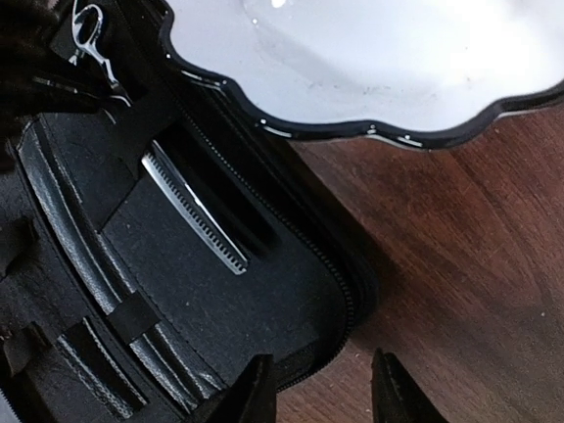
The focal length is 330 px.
Prompt: To grab the white bowl @ (401, 51), should the gripper move toward the left or right side of the image? Answer in JSON.
Response: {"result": "right"}

Prompt: With 12 o'clock as straight ahead, which is closer to the direction of the scissors for a viewer in front of the camera looking back at it: 3 o'clock or 9 o'clock? Answer in JSON.
Response: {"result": "3 o'clock"}

Prompt: If the camera had to dodge the scissors, which way should it dodge, left or right? Answer in JSON.
Response: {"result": "right"}

Prompt: Hooking the white bowl @ (401, 51) and towing it leftward across the picture would take it which way, toward the centre or away from the centre? Answer in JSON.
Response: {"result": "toward the centre"}

